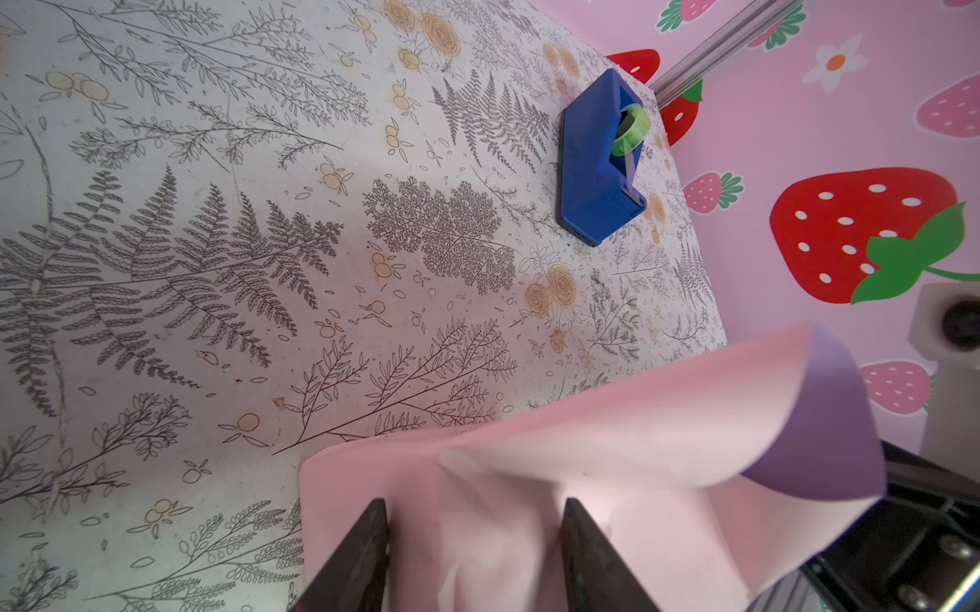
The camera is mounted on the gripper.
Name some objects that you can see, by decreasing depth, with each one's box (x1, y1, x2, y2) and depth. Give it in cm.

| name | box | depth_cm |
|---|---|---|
| green tape roll | [612, 104, 651, 157] | 33.4 |
| blue tape dispenser | [557, 68, 650, 246] | 33.4 |

